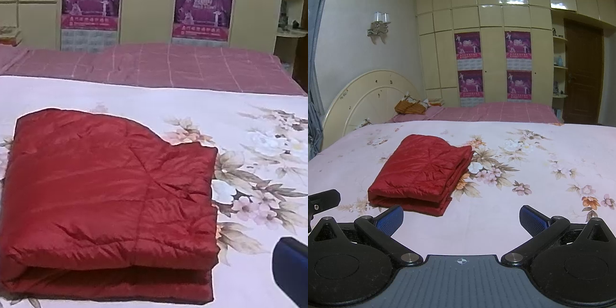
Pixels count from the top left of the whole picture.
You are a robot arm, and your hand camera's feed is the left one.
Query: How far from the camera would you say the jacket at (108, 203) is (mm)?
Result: 380 mm
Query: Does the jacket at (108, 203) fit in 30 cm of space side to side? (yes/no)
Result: Yes
